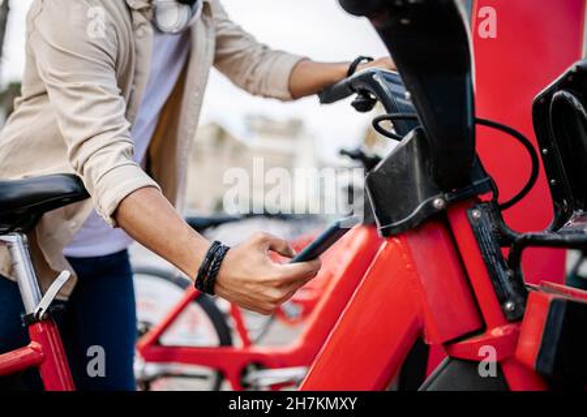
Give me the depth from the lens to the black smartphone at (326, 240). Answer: About 112 centimeters
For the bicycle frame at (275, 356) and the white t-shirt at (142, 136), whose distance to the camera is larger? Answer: The bicycle frame
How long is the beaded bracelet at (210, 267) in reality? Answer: About 7 centimeters
